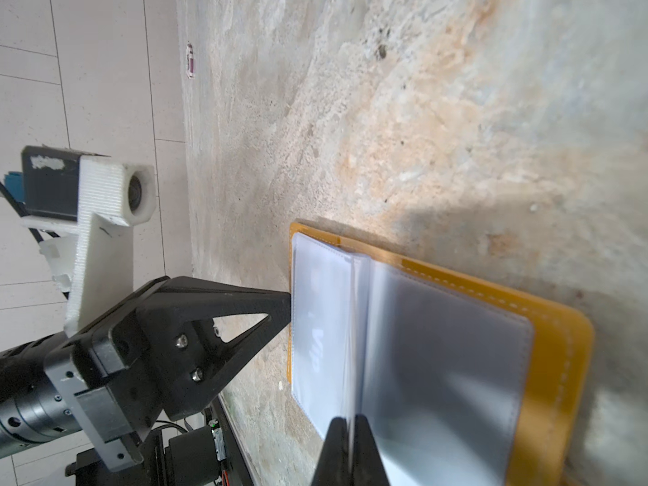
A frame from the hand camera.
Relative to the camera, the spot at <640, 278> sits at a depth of 5.8 centimeters.
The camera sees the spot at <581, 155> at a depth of 6.6 centimeters.
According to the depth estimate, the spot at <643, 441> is 5.8 centimeters from the camera.
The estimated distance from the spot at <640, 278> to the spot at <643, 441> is 3.3 centimeters.
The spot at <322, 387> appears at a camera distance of 15.2 centimeters.
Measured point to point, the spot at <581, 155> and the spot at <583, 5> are 3.0 centimeters apart.
